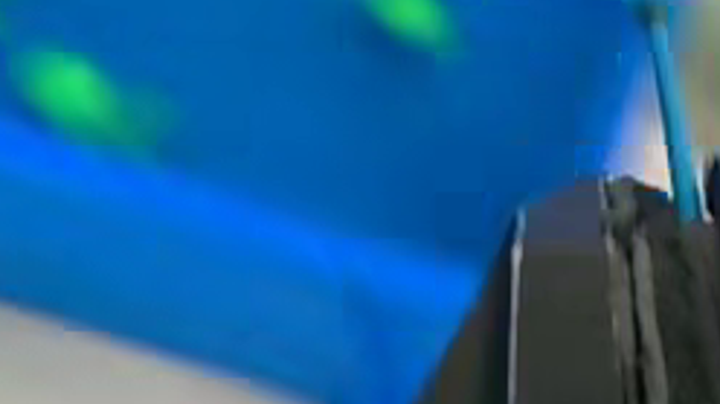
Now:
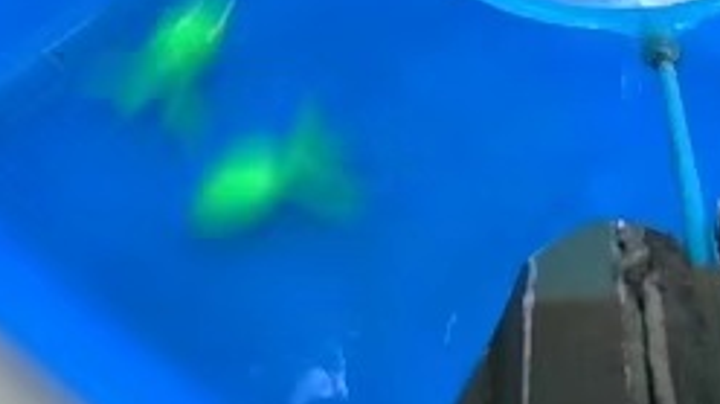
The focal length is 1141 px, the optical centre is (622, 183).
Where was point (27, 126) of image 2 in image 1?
out of view
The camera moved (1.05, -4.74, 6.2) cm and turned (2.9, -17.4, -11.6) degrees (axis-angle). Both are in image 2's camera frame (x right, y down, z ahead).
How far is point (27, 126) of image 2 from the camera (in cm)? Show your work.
Match in image 1: out of view, so can't triangulate
Estimated depth ≈ 29.4 cm
